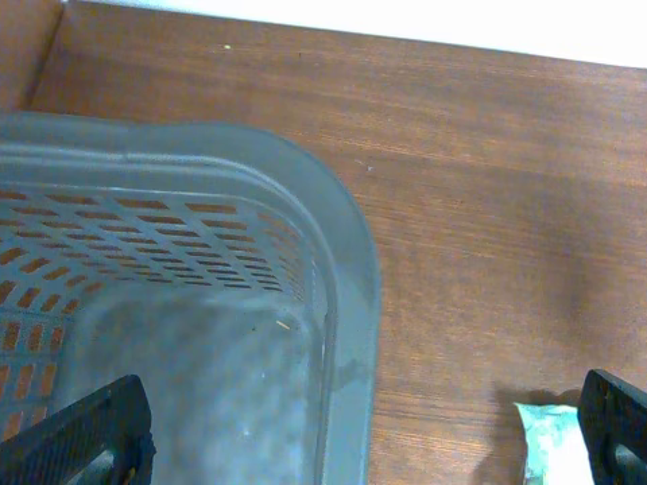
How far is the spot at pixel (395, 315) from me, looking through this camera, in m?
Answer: around 0.434 m
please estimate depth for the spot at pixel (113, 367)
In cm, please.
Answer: around 43.1 cm
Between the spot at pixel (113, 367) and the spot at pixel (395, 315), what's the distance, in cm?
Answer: around 27.3 cm
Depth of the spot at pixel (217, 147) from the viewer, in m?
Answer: around 0.186 m
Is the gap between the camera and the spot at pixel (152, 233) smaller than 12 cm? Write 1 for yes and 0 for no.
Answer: 0
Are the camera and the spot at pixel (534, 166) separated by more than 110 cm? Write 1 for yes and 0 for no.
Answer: 0
